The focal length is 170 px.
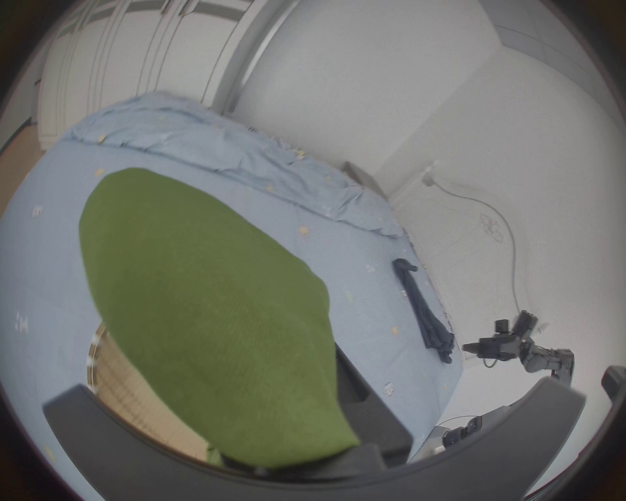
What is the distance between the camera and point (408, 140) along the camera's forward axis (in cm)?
141.9

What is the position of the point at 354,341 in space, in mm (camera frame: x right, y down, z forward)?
(106, 231, 391)

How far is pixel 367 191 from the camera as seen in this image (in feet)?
3.249

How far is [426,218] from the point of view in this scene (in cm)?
115.6

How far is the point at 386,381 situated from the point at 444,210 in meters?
1.218

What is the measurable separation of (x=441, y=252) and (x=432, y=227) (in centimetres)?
20.4

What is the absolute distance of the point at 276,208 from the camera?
0.511 metres

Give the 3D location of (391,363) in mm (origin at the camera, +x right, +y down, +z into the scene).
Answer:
(232, 333, 415)

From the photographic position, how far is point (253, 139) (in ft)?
1.760

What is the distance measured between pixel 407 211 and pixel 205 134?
4.765 ft

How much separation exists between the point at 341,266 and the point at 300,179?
34.9 cm

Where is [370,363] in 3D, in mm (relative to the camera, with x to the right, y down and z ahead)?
(149, 293, 376)

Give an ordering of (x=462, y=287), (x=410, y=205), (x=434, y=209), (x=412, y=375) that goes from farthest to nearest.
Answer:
(x=410, y=205)
(x=434, y=209)
(x=462, y=287)
(x=412, y=375)

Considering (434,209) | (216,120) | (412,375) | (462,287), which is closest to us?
(412,375)

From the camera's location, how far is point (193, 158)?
394 mm

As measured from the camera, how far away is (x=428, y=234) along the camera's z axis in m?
1.126

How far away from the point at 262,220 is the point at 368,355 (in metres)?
0.460

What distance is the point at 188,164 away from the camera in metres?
0.394

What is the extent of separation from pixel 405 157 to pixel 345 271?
1579mm

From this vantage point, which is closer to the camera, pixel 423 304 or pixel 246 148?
pixel 246 148

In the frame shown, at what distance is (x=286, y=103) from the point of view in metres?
1.056

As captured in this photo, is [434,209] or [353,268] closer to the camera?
[353,268]

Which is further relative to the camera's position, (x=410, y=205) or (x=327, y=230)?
(x=410, y=205)
